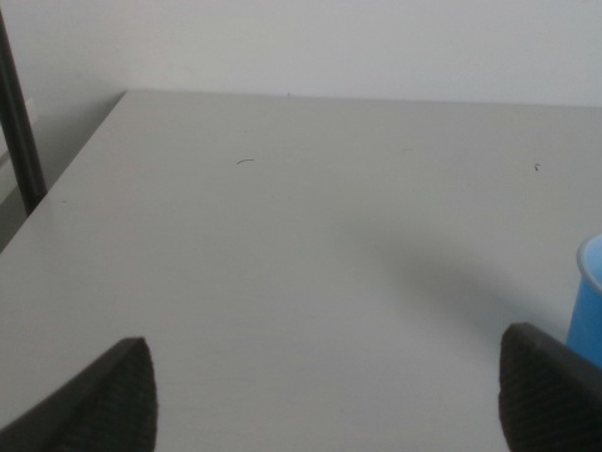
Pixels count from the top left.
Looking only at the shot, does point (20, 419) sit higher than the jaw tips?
no
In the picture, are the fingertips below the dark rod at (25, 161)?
yes
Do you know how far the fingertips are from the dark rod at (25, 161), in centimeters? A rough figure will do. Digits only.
38
